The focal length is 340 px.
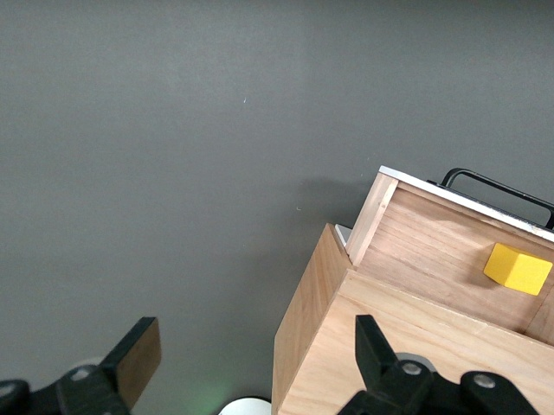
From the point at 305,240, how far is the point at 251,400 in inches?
14.44

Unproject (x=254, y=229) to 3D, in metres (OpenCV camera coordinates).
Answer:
(-0.045, 0.033, 0.607)

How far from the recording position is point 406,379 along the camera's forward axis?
9.9 centimetres

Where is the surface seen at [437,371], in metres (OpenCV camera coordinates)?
(0.204, 0.207, 0.429)

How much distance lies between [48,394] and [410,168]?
22.54 inches

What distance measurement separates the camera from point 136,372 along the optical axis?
4.96 inches

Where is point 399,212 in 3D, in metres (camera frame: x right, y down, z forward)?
(0.167, 0.001, 0.468)

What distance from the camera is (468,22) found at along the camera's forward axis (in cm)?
51.6

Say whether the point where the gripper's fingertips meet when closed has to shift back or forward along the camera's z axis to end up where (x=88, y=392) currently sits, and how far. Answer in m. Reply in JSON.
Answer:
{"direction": "back", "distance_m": 0.070}

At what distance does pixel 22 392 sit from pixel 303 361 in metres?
0.379

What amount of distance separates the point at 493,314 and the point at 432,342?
0.157 m

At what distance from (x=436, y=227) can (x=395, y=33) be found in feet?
1.016

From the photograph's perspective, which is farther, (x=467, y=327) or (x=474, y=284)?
(x=474, y=284)

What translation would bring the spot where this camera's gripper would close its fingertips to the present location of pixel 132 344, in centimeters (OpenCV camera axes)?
(-4.5, -1.3, -4.0)

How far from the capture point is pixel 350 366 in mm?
430

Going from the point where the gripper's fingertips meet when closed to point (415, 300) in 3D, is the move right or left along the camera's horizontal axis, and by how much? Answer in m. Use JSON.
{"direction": "right", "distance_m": 0.175}

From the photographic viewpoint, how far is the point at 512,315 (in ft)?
1.660

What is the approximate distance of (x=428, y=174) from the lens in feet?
1.893

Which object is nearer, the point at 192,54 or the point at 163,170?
the point at 192,54

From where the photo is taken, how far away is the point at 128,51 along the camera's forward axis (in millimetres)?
535

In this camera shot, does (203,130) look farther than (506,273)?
Yes

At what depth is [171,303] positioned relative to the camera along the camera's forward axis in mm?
647

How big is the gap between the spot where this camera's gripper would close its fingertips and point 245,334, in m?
0.532

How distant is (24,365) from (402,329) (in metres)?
0.751

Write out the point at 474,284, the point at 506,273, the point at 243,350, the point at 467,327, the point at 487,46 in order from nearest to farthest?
1. the point at 467,327
2. the point at 506,273
3. the point at 474,284
4. the point at 487,46
5. the point at 243,350

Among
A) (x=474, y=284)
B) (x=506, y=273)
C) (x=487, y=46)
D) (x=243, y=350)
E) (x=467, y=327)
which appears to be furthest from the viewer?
(x=243, y=350)

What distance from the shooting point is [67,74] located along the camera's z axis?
0.546 meters
